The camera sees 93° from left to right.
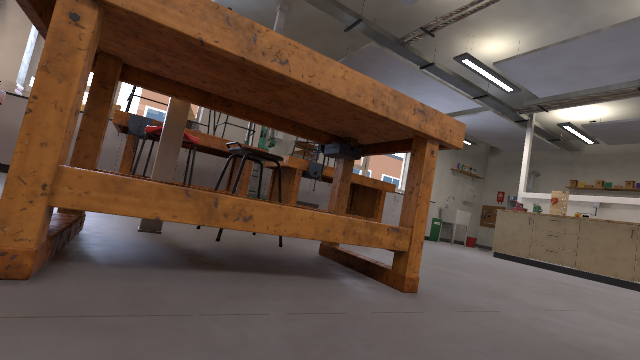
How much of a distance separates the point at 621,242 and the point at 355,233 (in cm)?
479.2

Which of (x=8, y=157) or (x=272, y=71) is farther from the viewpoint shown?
(x=8, y=157)

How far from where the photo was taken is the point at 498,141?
7.177 meters

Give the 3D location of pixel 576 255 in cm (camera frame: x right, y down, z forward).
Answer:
(367.3, 108.1, 438.4)

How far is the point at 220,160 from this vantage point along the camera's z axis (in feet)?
15.171

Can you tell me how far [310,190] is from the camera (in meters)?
5.410

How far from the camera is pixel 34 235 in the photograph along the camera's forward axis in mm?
698

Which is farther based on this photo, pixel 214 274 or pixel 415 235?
pixel 415 235

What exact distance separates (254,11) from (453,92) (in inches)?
135.09

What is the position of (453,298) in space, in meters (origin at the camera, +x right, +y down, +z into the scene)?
(0.597, 0.530, 1.369)

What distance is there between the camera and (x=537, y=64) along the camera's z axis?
3.890m

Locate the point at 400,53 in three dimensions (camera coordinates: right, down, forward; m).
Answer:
(1.181, -1.856, 4.492)

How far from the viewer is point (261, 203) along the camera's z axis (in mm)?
978

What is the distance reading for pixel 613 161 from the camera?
6629 millimetres

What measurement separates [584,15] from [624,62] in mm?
719

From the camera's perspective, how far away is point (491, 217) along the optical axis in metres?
8.599

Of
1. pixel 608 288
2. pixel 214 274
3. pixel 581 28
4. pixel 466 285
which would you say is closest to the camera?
pixel 214 274

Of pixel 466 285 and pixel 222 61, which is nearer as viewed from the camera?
pixel 222 61

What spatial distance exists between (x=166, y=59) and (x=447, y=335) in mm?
1385

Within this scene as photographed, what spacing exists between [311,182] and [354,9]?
9.007 feet

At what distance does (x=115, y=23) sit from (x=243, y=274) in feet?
3.091

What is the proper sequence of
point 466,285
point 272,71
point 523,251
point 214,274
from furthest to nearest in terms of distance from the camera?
point 523,251
point 466,285
point 214,274
point 272,71

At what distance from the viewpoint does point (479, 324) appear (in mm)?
1037
